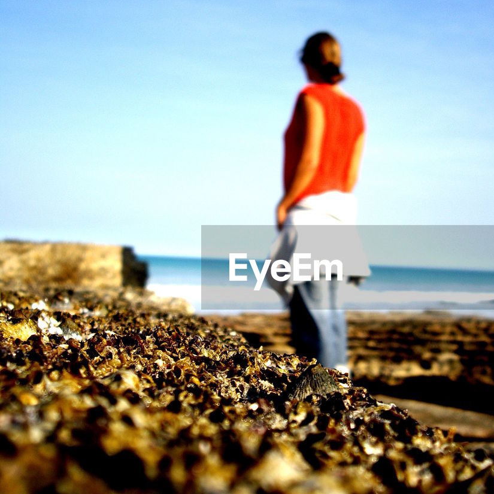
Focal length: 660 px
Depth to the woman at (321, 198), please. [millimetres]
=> It's about 3022mm away.
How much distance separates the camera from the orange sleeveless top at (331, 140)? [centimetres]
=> 305.5cm from the camera.
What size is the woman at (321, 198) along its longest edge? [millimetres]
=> I'd put the woman at (321, 198) at 1507mm.
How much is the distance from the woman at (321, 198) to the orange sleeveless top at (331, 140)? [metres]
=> That's roughly 0.279m.
